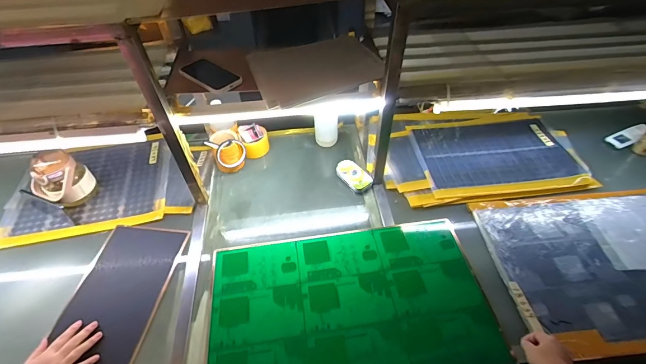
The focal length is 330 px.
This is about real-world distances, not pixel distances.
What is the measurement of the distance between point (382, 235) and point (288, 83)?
522 millimetres

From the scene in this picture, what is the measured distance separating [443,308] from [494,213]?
359 mm

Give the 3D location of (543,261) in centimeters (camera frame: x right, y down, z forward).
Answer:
(55.8, 20.0, 83.7)

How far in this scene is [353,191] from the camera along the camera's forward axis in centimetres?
97.6

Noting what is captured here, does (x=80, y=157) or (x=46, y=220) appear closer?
(x=46, y=220)

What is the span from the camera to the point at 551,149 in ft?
3.88

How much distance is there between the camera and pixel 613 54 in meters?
1.53

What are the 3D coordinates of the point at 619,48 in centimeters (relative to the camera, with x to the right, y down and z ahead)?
(135.7, -61.1, 151.8)

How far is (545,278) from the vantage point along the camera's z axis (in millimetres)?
808

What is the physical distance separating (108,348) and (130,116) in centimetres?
48.2

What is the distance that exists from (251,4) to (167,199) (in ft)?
4.35

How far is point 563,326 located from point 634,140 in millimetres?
1020

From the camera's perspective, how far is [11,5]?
610 mm

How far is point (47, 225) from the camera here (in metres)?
0.89

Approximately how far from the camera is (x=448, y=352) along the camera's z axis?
68.4 cm

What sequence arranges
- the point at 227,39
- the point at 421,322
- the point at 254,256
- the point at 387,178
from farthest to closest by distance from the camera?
the point at 227,39, the point at 387,178, the point at 254,256, the point at 421,322

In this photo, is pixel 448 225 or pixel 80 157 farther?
pixel 80 157

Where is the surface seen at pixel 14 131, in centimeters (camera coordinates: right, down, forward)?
(-64.1, -10.5, 69.0)

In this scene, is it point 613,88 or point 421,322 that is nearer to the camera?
point 421,322

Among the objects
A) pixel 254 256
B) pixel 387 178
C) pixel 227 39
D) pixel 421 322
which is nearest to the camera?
pixel 421 322

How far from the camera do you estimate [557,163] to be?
1111 mm

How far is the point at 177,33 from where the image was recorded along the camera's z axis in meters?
0.86

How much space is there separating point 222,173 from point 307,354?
1.953 ft
